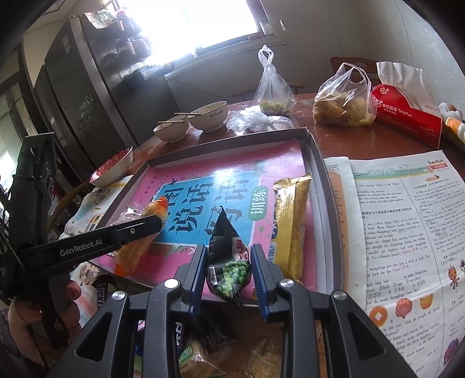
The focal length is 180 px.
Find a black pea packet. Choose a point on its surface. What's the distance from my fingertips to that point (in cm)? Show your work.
Where the fingertips would meet: pixel (232, 252), depth ≈ 12.9 cm
Black pea packet: pixel (228, 265), depth ≈ 10.3 cm
Forward = object depth - fingertip depth = 10.3 - 12.9 = -2.6 cm
Right of the fingertips ≈ -0.2 cm
Down from the fingertips ≈ 0.1 cm
Straight-line distance = √(forward² + right² + down²) = √((-2.6)² + (-0.2)² + 0.1²) = 2.6 cm
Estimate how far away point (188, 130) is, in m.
0.527
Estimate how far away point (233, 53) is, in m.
0.885
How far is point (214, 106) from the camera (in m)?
0.467
